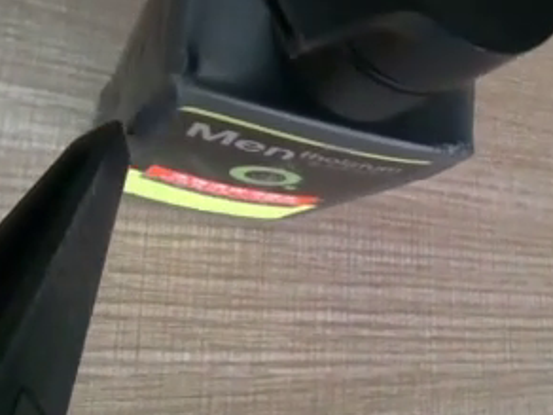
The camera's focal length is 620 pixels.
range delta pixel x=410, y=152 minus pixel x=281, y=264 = -9 centimetres.
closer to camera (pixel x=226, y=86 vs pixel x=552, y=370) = Pixel x=226, y=86.
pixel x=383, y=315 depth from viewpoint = 22 centimetres.
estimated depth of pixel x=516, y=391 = 23 centimetres.
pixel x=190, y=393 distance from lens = 19 centimetres.
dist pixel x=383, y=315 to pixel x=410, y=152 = 12 centimetres.
